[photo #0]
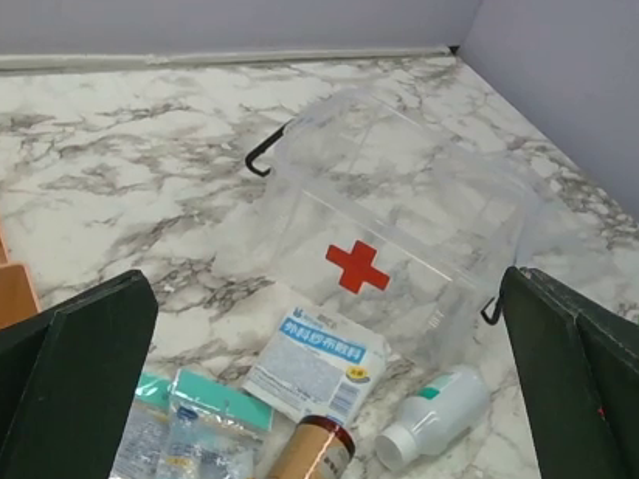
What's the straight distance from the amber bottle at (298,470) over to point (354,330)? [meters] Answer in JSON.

{"answer_m": 0.149}

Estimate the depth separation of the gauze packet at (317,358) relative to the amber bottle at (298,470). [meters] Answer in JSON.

{"answer_m": 0.096}

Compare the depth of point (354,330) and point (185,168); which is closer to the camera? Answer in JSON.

{"answer": "point (354,330)"}

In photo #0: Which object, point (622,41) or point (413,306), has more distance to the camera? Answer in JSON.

{"answer": "point (622,41)"}

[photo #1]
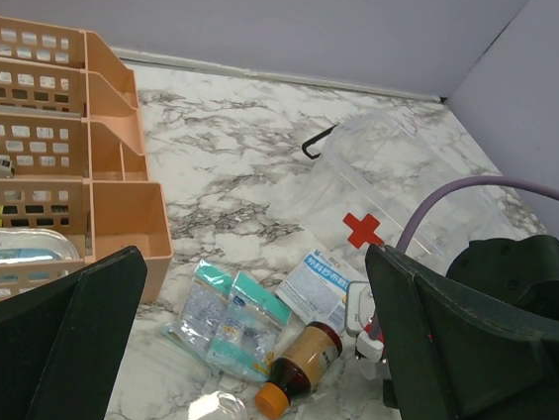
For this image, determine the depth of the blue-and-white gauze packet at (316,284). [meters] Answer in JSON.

{"answer_m": 0.457}

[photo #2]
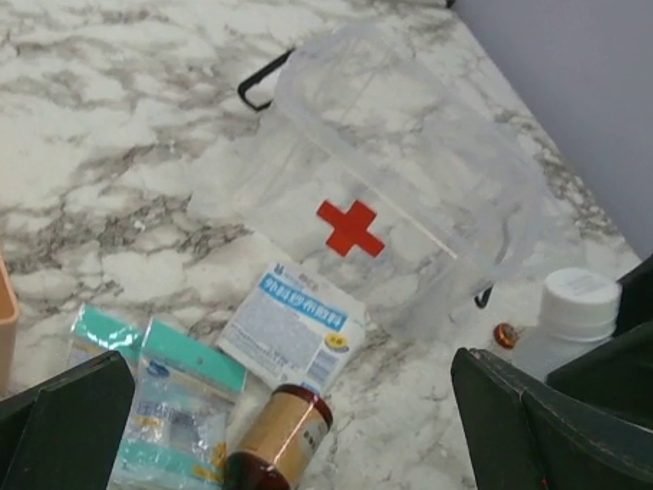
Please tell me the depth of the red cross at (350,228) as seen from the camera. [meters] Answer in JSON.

{"answer_m": 0.421}

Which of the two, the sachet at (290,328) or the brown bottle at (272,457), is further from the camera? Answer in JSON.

{"answer": "sachet"}

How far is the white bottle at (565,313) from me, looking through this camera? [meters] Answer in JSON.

{"answer_m": 0.224}

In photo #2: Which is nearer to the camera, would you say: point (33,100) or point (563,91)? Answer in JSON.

{"answer": "point (33,100)"}

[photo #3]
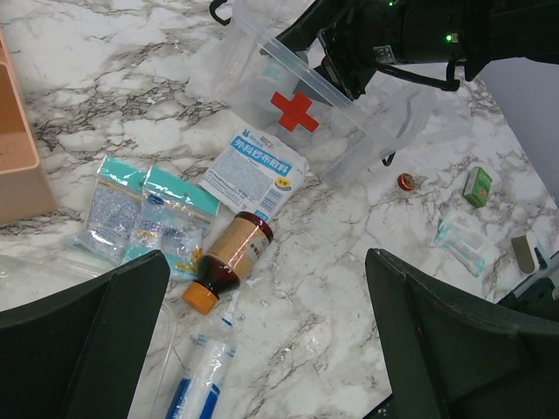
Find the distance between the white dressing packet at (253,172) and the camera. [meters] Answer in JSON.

{"answer_m": 0.374}

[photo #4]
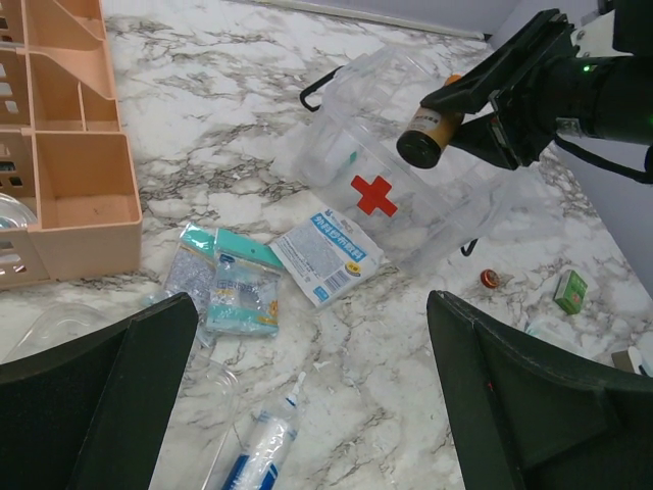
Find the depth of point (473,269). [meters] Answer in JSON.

{"answer_m": 0.530}

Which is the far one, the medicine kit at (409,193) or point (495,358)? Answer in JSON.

{"answer": "medicine kit at (409,193)"}

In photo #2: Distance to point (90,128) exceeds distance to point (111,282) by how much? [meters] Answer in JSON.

{"answer_m": 0.066}

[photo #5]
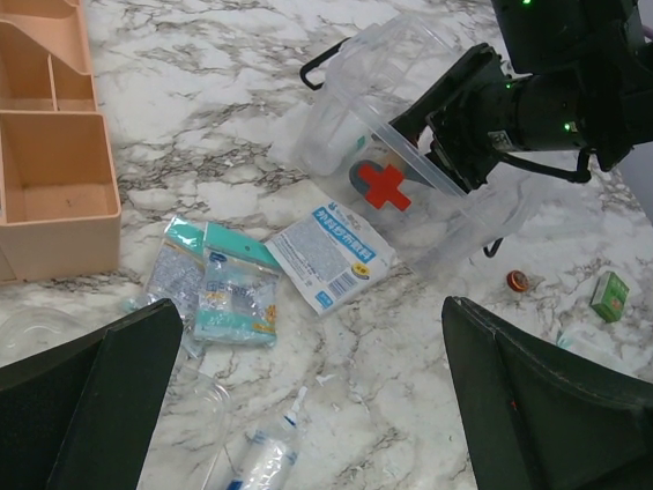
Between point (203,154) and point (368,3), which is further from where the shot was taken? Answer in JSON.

{"answer": "point (368,3)"}

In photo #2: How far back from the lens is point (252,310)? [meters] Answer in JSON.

{"answer_m": 0.399}

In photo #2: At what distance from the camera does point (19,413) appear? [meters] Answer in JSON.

{"answer_m": 0.095}

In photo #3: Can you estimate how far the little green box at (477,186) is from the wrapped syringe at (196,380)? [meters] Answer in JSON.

{"answer_m": 0.480}

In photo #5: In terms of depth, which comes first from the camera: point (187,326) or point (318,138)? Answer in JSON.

{"answer": "point (187,326)"}

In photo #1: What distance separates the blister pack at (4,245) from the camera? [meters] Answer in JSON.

{"answer_m": 0.336}

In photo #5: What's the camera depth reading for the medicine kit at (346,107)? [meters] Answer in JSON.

{"answer_m": 0.384}

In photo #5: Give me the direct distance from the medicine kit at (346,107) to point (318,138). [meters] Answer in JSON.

{"answer_m": 0.060}

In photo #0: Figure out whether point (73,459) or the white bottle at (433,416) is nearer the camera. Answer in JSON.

{"answer": "point (73,459)"}

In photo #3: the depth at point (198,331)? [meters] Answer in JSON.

{"answer_m": 0.315}

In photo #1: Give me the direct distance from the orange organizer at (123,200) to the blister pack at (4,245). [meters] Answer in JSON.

{"answer_m": 0.106}

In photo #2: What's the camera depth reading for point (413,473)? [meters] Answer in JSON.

{"answer_m": 0.405}

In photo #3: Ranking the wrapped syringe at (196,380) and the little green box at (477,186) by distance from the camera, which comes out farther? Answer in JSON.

{"answer": "little green box"}

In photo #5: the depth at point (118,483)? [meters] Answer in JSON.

{"answer_m": 0.105}

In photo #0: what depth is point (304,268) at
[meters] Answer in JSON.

{"answer_m": 0.530}

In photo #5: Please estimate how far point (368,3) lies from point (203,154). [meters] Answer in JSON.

{"answer_m": 0.397}

